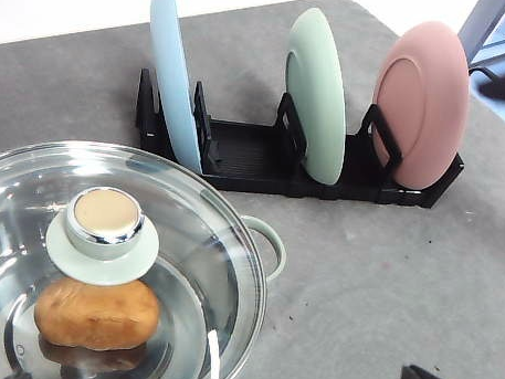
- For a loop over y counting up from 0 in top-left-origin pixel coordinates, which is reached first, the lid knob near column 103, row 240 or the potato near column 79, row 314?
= the lid knob
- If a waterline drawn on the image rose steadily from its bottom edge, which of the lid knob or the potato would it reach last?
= the lid knob
